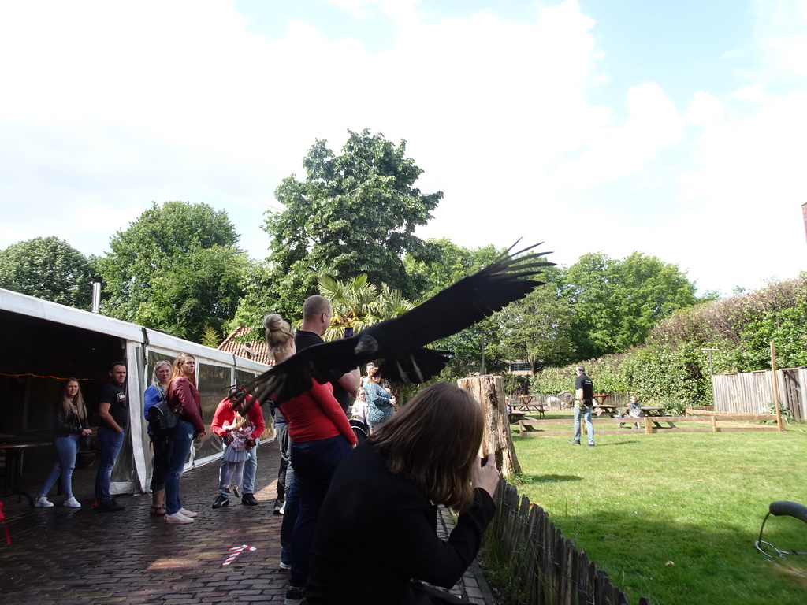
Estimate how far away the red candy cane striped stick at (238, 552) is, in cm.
521.9
